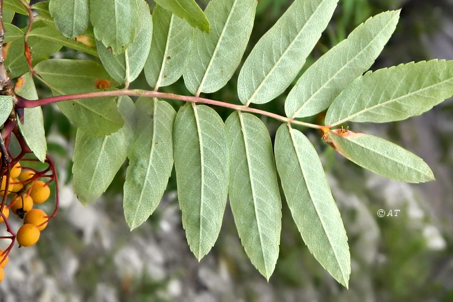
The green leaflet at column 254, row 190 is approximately 0.016m in width.
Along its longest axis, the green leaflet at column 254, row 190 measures 0.057m.
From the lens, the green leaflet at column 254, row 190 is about 0.269m away.
